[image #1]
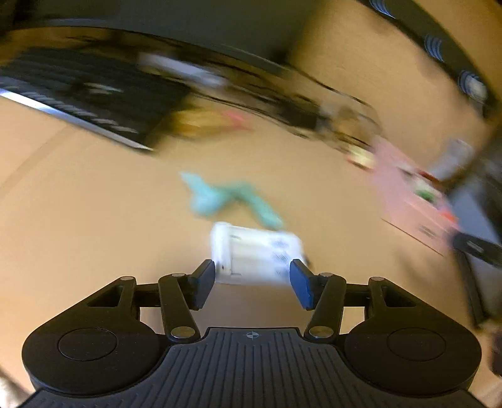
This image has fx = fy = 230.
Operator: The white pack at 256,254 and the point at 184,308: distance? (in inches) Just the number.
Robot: 3.2
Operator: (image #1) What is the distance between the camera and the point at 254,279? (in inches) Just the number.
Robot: 5.6
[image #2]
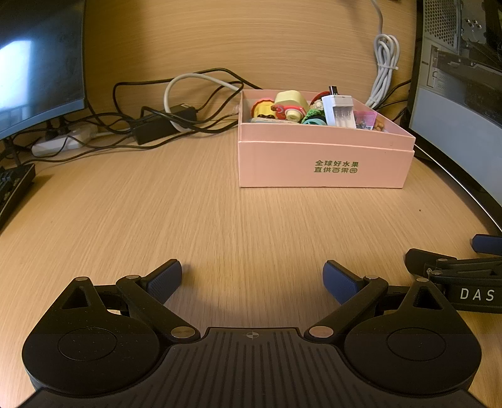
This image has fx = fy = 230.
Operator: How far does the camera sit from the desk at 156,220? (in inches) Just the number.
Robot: 8.0
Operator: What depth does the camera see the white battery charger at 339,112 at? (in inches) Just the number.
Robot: 9.7
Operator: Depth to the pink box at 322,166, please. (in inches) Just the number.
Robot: 8.6
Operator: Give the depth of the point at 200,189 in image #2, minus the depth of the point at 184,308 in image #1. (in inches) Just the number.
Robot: 6.6
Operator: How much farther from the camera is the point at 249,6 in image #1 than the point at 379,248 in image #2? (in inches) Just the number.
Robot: 2.6
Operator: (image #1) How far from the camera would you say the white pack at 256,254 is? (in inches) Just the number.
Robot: 5.9
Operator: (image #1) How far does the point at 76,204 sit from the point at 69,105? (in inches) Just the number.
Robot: 5.2
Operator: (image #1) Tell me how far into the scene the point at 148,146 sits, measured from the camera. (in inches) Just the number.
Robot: 8.4
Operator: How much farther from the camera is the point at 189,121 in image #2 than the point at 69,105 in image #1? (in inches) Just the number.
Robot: 5.6
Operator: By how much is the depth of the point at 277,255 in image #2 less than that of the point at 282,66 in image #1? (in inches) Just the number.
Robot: 4.8
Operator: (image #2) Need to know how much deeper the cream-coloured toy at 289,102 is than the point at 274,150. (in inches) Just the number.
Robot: 2.4
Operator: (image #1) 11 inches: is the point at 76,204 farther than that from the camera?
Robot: no
